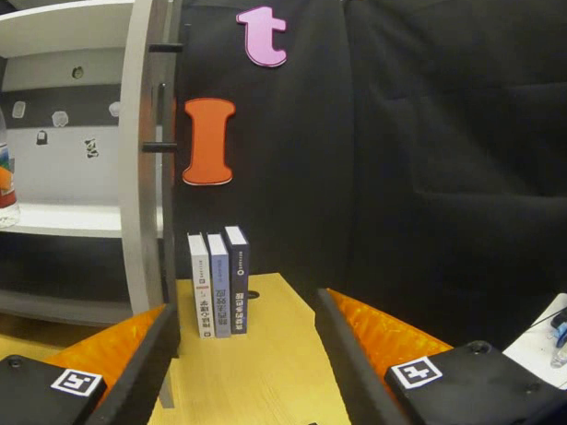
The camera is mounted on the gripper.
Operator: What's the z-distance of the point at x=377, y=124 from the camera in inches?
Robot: Around 42.4 inches.
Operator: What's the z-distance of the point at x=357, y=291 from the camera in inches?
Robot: Around 48.7 inches.
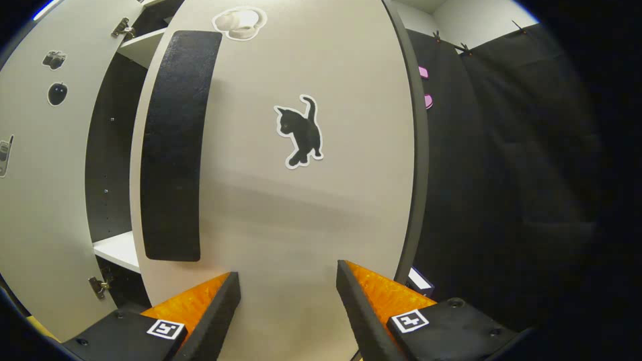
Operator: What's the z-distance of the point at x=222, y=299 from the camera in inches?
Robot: Around 3.8 inches.
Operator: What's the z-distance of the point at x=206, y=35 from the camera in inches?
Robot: Around 3.8 inches.
